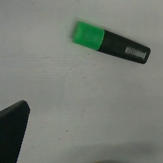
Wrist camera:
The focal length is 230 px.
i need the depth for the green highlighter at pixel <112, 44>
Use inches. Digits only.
11.1
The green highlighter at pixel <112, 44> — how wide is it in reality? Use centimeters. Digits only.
2.6
